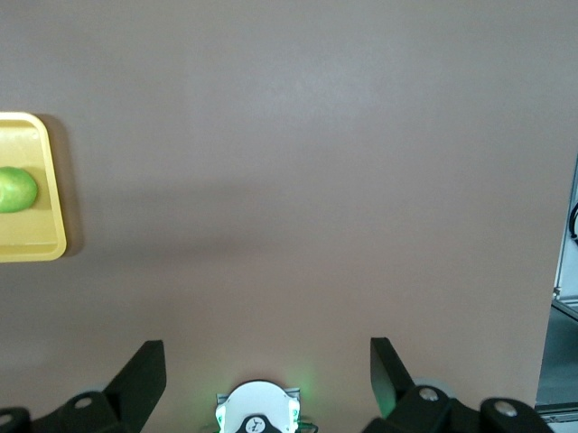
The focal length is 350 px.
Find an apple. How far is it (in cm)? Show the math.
Location: (17, 189)
Opposite edges: (19, 169), (19, 210)
Size in the image = 210 - 169 = 41 px
True size ~ 7.1 cm
Distance = focal length * true size / size in the image = 350 * 7.1 / 41 = 60.6 cm
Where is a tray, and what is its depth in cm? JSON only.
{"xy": [35, 243], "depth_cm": 66.0}
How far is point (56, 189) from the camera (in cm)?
61.2
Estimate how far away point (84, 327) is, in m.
0.714
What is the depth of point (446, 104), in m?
0.660
